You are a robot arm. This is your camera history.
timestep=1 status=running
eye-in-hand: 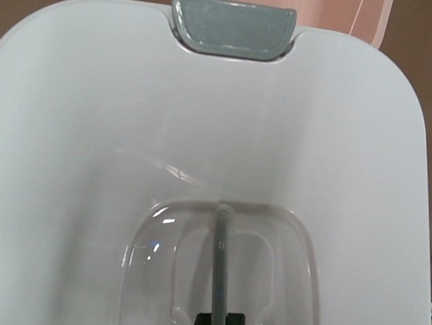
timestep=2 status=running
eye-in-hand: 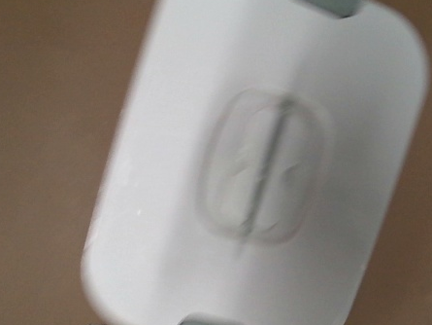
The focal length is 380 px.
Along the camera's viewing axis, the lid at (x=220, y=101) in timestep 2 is 12 inches out.
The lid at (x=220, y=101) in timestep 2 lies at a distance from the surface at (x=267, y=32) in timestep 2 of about 3 inches.
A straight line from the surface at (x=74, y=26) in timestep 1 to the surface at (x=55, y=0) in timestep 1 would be 11 inches long.
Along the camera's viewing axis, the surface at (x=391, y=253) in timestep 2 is 19 inches out.
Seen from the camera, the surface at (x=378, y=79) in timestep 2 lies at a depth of 13 inches.
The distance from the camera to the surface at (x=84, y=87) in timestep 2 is 17 inches.
